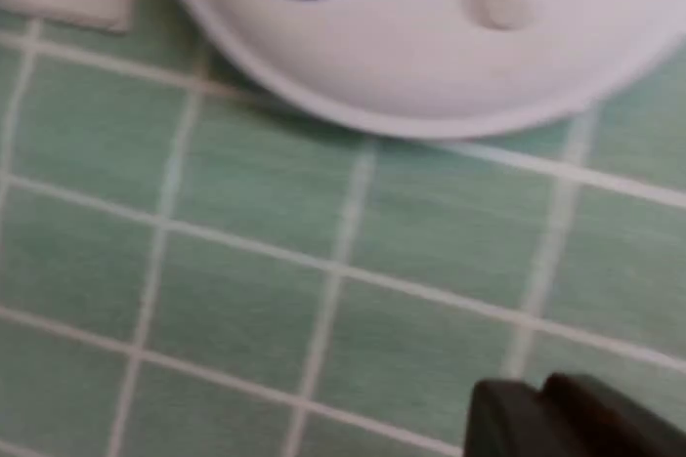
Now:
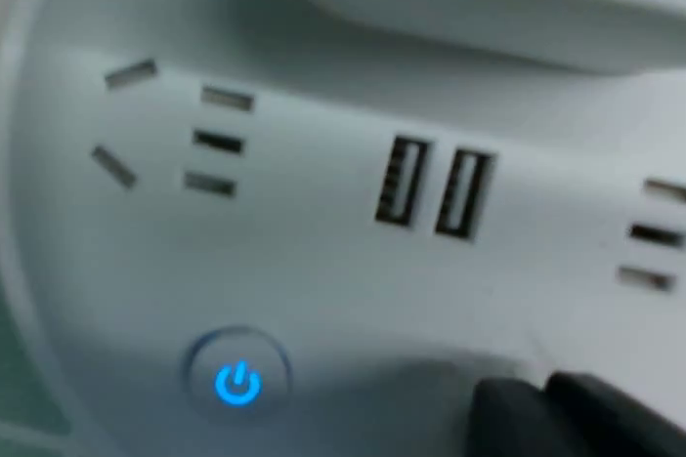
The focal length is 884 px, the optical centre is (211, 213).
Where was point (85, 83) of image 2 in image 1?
out of view
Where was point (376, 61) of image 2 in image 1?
out of view
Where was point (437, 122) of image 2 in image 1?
out of view
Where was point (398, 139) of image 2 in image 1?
out of view
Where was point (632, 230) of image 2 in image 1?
out of view
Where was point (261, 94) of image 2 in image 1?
out of view
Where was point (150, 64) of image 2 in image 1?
out of view
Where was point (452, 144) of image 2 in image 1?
out of view
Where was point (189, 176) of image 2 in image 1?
out of view
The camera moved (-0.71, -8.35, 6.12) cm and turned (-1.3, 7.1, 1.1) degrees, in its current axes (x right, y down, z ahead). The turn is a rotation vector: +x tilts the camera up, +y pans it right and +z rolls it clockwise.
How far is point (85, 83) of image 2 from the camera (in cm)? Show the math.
Match in image 1: out of view, so can't triangulate
Estimated depth ≈ 12.7 cm
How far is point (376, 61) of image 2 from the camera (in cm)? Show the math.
Match in image 1: out of view, so can't triangulate
Estimated depth ≈ 12.3 cm
